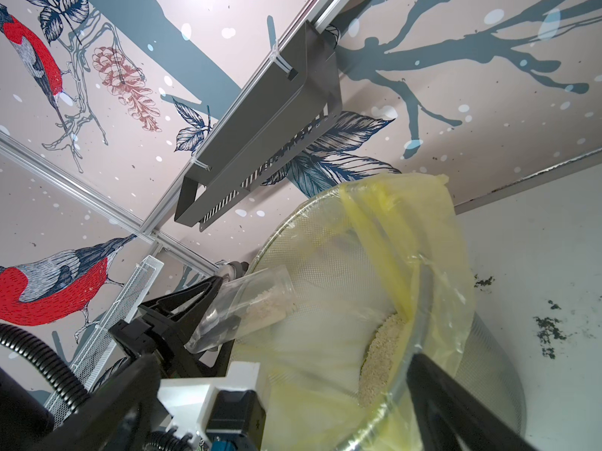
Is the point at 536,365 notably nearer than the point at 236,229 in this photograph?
Yes

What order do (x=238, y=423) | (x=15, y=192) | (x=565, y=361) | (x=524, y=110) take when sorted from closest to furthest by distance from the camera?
1. (x=238, y=423)
2. (x=565, y=361)
3. (x=524, y=110)
4. (x=15, y=192)

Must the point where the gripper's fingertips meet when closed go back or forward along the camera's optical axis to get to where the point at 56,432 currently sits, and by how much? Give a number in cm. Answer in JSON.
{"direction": "back", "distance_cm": 3.8}

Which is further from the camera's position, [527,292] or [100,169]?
[100,169]

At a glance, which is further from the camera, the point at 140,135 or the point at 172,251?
the point at 172,251

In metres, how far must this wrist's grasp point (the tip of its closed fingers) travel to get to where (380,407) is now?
0.087

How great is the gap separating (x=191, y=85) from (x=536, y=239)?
628 mm

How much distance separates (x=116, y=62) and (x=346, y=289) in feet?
1.942

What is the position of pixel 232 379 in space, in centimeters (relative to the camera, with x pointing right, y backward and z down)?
(-5.1, -18.5, 10.6)

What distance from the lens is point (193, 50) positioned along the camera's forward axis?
43.0 cm

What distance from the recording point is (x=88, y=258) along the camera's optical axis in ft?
2.393

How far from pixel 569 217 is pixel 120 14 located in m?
0.763

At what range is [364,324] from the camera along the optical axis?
0.452 m

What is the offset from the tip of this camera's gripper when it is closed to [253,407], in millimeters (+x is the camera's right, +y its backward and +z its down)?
(-27, -75, 66)

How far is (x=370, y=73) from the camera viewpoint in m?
0.410

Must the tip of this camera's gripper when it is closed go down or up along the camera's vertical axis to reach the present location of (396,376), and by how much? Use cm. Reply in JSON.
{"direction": "down", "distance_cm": 3.2}

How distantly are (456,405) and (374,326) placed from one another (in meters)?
0.411

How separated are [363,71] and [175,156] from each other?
46.7 centimetres

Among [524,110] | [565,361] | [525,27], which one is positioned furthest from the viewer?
[524,110]

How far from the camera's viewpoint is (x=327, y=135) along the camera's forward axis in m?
0.502

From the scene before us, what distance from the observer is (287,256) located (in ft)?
1.241

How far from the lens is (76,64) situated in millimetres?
484

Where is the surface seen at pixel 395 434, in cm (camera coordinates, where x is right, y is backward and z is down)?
(5.2, -14.7, 10.9)

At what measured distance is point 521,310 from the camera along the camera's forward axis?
0.366 meters

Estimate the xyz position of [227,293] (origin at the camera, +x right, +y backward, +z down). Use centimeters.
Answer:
(-7.8, -26.2, 6.6)

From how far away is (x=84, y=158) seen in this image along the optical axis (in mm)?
670

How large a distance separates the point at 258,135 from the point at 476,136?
37.4cm
